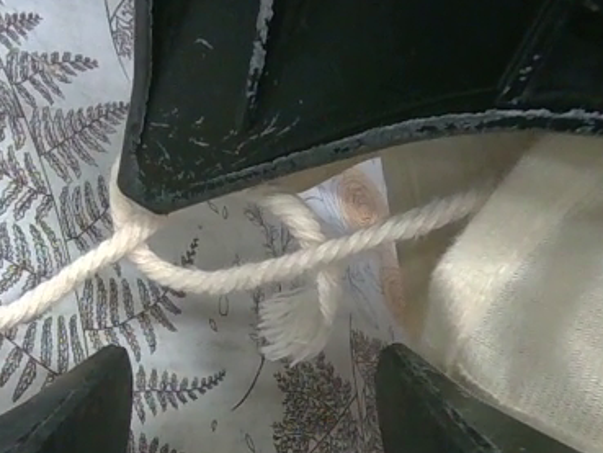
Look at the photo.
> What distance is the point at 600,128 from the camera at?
Somewhere near 95 mm.
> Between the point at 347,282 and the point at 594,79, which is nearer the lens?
The point at 594,79, I think.
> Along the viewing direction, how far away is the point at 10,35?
Roughly 196 mm from the viewpoint.
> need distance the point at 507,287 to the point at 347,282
Somewhere around 156 mm.
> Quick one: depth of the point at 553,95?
I'd say 98 mm.
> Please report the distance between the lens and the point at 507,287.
128 mm from the camera.
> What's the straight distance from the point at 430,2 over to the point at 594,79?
Approximately 25 mm.
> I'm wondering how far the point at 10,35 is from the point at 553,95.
Looks like 156 mm.
